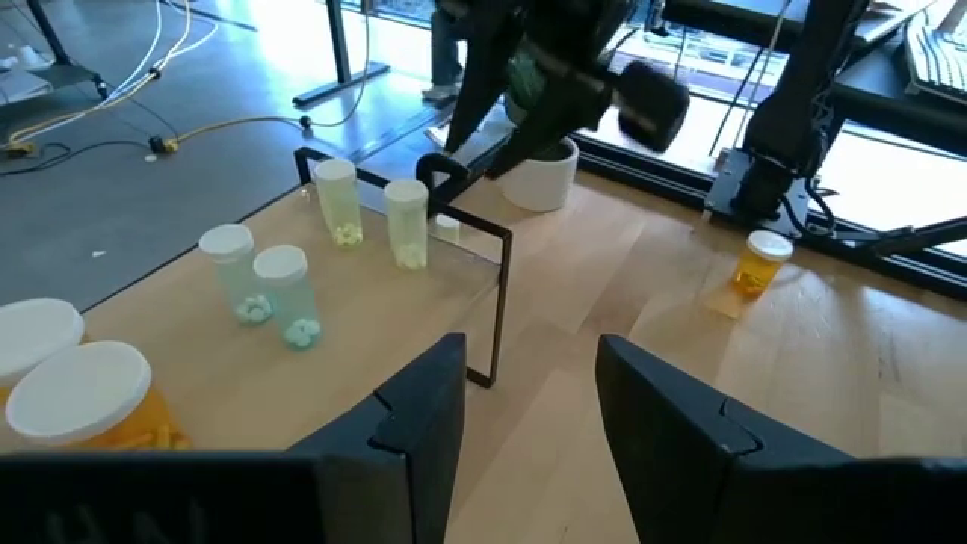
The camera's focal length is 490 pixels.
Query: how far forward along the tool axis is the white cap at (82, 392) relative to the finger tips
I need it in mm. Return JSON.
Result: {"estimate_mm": 68}
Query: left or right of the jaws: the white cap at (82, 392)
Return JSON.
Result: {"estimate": "left"}
